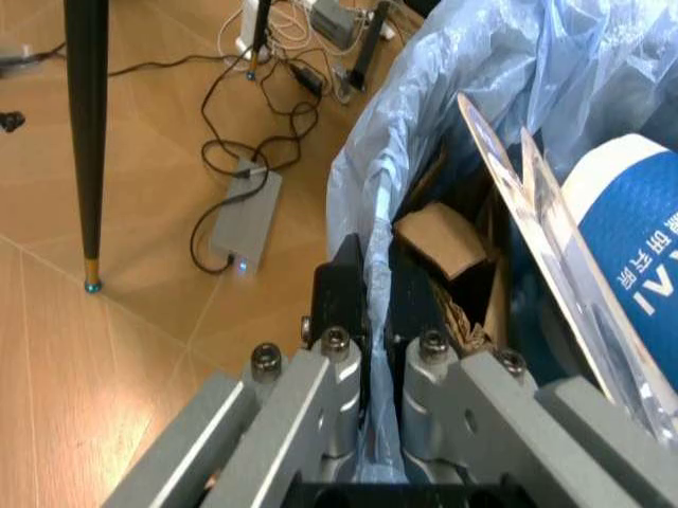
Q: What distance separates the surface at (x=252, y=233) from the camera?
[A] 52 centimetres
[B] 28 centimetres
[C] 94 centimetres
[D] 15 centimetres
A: [C] 94 centimetres
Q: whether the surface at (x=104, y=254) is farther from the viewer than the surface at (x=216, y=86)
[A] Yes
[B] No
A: [B] No
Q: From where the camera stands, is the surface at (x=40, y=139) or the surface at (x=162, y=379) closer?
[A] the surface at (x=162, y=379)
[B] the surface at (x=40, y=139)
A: [A] the surface at (x=162, y=379)
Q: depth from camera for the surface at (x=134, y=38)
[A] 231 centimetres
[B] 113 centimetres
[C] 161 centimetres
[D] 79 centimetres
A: [B] 113 centimetres
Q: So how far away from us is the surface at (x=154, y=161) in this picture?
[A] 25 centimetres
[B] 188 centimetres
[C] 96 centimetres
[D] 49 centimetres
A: [C] 96 centimetres
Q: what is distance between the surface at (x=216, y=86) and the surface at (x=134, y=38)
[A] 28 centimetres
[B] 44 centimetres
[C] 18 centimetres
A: [A] 28 centimetres
